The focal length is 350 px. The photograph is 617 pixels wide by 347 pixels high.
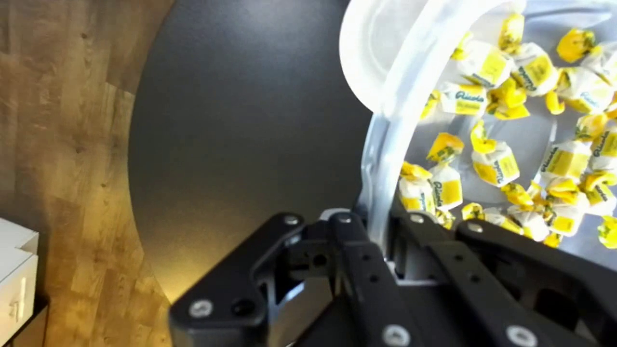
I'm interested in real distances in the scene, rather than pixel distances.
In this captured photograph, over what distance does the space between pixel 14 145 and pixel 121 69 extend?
571 millimetres

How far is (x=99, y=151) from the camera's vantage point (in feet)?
4.43

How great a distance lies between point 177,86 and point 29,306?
1612 mm

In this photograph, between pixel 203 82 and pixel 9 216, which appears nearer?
pixel 203 82

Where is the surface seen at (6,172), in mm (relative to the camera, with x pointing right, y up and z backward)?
(-1218, 8, -1420)

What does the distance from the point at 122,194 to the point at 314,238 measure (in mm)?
1508

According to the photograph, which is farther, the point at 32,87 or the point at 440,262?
the point at 32,87

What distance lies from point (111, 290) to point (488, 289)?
1.92m

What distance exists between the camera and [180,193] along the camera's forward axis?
0.56m

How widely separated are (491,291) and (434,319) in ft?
0.05

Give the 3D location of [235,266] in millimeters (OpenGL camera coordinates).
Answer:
(-22, -27, -102)

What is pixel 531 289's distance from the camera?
0.11m

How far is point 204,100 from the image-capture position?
479 mm

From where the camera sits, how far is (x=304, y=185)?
526mm

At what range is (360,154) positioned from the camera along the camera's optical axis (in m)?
0.49

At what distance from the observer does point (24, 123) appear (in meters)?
1.33

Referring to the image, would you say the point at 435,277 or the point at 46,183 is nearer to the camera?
the point at 435,277

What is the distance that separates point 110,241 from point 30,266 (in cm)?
29.2

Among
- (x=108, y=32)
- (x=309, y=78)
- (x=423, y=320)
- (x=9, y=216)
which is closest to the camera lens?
(x=423, y=320)

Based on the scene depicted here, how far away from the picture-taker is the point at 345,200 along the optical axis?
52.9 cm

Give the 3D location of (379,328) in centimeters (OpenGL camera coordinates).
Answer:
(1.4, -3.2, -7.3)

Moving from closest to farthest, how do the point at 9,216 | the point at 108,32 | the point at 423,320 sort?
the point at 423,320, the point at 108,32, the point at 9,216

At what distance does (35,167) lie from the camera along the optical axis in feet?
4.59
